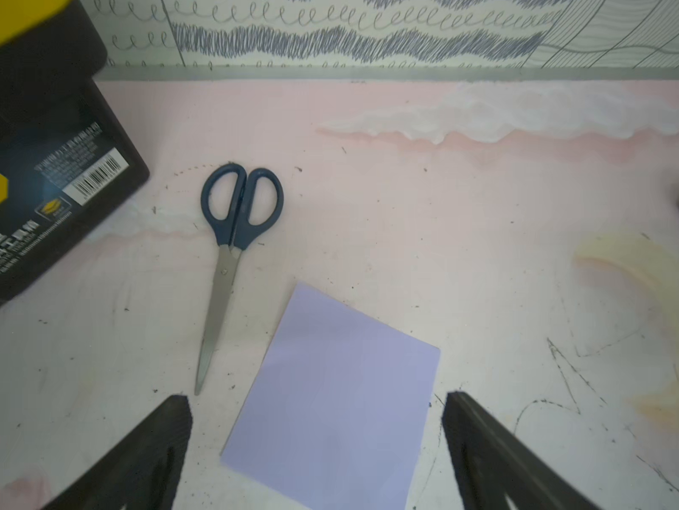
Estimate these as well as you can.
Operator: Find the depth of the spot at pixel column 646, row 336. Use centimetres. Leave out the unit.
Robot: 25.7
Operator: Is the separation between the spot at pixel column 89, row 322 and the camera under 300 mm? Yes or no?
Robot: Yes.
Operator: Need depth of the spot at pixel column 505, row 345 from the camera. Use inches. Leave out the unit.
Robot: 9.3
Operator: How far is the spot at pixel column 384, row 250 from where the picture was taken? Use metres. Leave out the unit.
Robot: 0.247
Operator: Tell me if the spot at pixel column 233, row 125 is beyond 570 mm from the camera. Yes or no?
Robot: No.
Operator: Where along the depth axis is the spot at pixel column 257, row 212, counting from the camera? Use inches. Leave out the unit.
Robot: 9.4
